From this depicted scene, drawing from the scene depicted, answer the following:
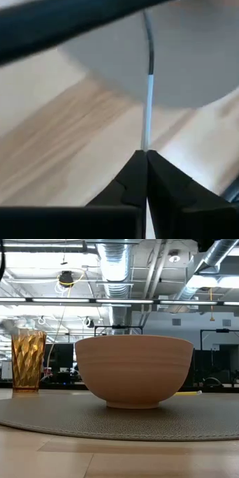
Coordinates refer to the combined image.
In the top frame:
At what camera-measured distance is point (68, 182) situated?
19.3 cm

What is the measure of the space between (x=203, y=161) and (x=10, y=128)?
0.23 m

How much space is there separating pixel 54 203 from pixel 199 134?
0.19 m

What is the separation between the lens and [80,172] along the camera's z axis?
0.20 meters

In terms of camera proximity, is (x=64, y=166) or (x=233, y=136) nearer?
(x=64, y=166)

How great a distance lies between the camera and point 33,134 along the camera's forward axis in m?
0.17

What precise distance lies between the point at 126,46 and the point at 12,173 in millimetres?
139

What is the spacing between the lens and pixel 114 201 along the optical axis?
0.198ft

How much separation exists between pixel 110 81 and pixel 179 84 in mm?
87

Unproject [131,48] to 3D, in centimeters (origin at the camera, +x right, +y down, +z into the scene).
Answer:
(1.1, -6.3, 20.3)

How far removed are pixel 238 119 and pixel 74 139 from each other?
0.25m

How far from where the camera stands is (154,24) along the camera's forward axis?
0.692ft

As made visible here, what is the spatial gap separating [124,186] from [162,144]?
0.601 feet

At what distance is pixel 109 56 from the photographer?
19.3cm

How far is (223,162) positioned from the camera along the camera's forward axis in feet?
1.05

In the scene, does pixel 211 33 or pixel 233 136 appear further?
pixel 233 136

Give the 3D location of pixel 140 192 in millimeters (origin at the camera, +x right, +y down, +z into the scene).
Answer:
(6, 21, 66)

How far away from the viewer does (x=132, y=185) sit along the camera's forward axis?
0.07m

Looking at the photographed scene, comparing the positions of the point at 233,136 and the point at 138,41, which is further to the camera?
the point at 233,136

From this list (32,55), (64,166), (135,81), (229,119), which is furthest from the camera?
(229,119)

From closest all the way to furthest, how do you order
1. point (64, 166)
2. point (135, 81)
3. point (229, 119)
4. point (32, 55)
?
point (32, 55), point (64, 166), point (135, 81), point (229, 119)

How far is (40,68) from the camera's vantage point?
16.6cm

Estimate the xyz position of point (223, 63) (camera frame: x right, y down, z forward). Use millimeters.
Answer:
(131, -71, 280)
